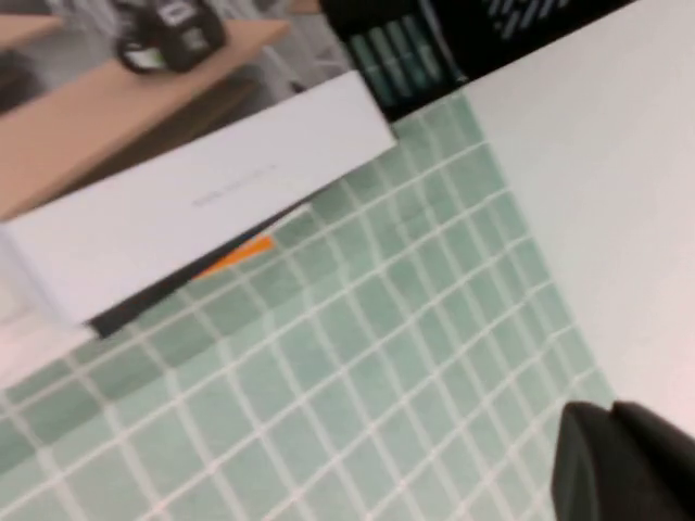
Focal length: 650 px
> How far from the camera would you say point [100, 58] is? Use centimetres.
30.0 centimetres.
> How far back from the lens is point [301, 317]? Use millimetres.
453 millimetres.
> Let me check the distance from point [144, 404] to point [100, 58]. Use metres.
0.190 metres.
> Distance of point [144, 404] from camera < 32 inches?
Yes.
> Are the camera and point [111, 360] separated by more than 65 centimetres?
No.
